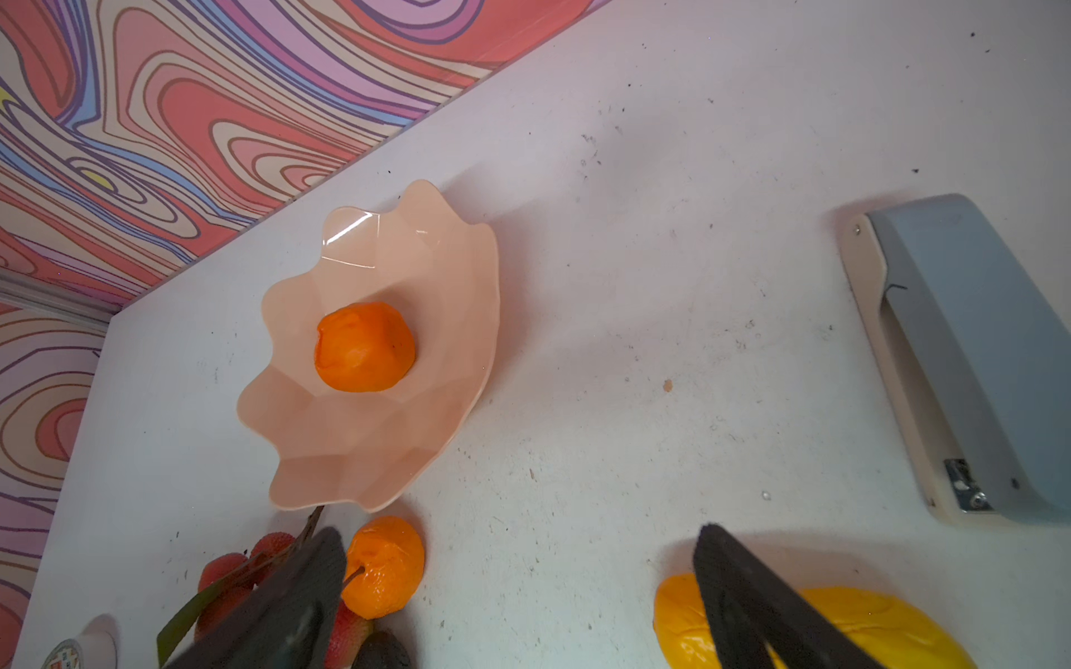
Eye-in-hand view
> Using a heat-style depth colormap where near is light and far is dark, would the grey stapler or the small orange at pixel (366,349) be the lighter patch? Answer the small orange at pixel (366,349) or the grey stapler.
The grey stapler.
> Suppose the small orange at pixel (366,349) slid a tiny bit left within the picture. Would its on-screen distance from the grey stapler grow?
Yes.
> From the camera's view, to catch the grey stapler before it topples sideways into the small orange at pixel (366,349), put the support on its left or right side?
Left.
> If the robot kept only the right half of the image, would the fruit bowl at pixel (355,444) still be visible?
No.
